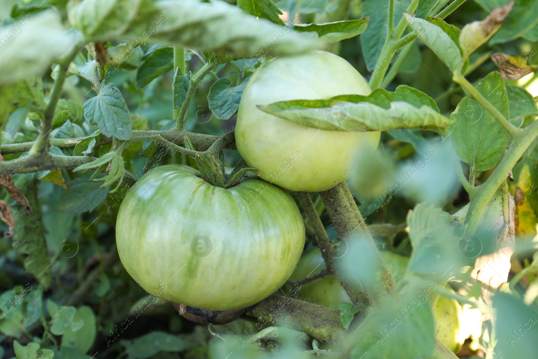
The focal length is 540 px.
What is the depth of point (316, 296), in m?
0.334
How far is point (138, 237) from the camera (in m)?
0.256
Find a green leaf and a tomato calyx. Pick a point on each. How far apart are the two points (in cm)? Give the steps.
Green leaf: at (366, 111), depth ≈ 22.7 cm
Tomato calyx: at (217, 165), depth ≈ 27.3 cm
Offset across the image ≈ 7.0 cm
Depth offset = 27.3 − 22.7 = 4.6 cm
Straight-line distance = √(offset across the image² + depth offset²) = √(7.0² + 4.6²) = 8.4 cm
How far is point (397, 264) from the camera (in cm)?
32.3
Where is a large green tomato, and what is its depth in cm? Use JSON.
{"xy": [207, 239], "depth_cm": 24.9}
